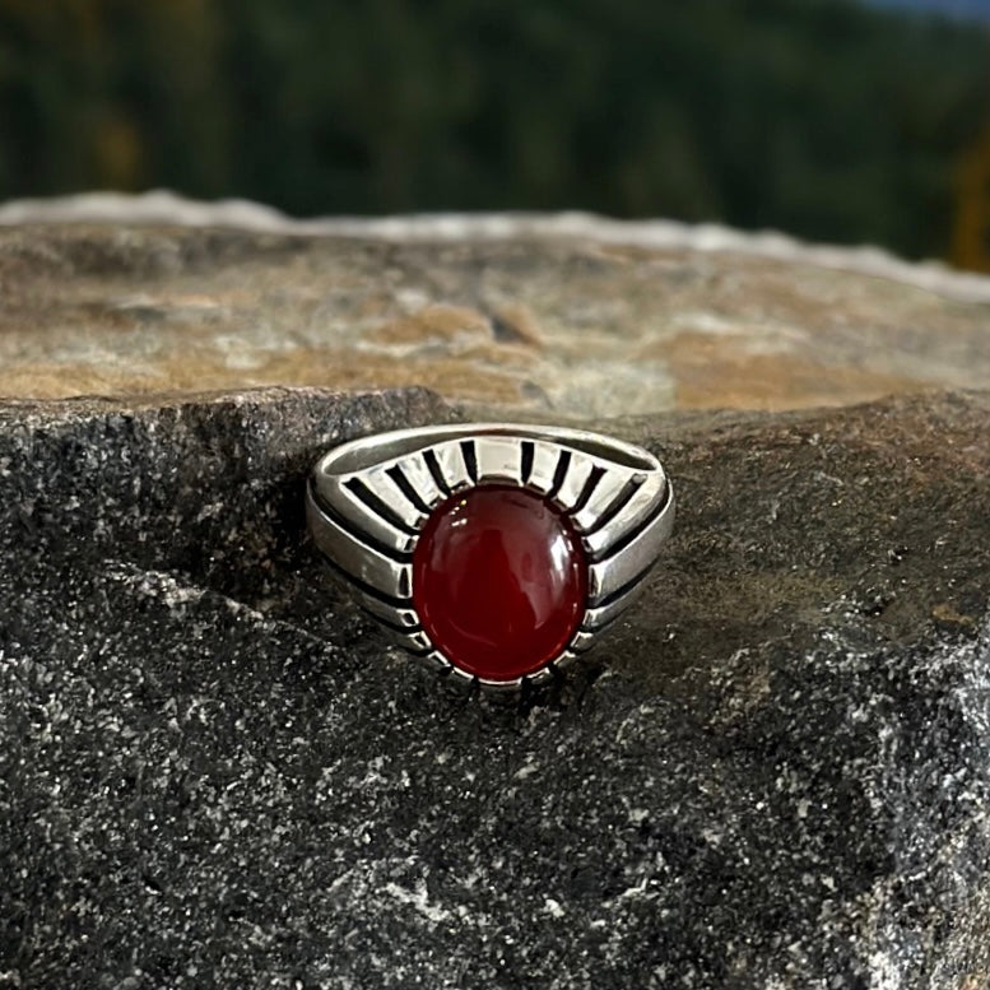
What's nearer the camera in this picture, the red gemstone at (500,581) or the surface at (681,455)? the red gemstone at (500,581)
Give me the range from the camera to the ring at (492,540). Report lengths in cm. around 13.3 cm
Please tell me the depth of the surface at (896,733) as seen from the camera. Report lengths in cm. around 13.5 cm
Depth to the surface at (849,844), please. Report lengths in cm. around 13.3 cm
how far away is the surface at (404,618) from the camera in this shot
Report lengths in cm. around 13.5 cm
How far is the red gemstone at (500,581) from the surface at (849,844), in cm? around 2.7 cm
